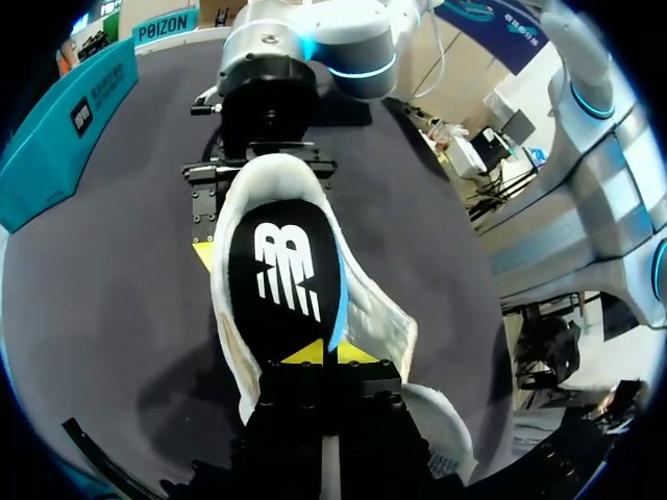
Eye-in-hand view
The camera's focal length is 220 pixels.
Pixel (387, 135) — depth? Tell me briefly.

The depth is 34.7 cm.

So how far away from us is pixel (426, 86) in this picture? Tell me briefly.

Roughly 169.0 cm from the viewpoint.

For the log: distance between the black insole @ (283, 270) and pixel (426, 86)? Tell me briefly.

approx 263.5 cm

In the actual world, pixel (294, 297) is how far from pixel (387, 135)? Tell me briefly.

Roughly 35.9 cm.

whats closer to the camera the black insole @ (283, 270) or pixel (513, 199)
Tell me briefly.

Should be the black insole @ (283, 270).

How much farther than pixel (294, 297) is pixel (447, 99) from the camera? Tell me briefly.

Estimated 169.2 cm.

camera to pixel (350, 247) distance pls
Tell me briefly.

Somewhere near 23.8 cm.

